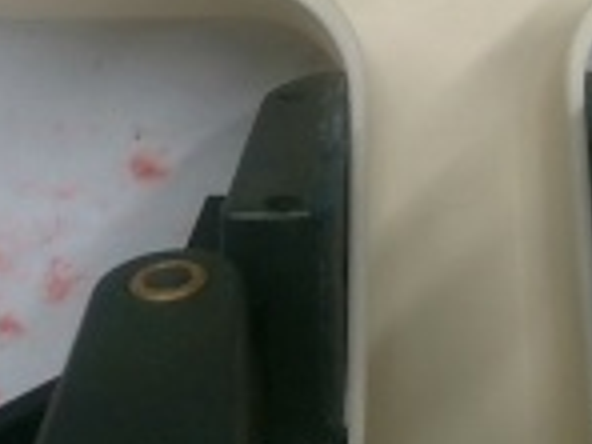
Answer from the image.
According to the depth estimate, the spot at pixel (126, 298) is 0.072 metres from the camera.
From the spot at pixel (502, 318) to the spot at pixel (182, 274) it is 0.041 metres.
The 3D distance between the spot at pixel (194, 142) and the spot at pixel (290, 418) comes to 0.048 metres.
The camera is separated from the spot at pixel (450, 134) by 0.103 metres.
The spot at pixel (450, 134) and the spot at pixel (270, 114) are 0.025 metres apart.
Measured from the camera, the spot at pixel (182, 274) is 0.074 metres away.
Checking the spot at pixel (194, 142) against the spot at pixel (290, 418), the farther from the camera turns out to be the spot at pixel (194, 142).
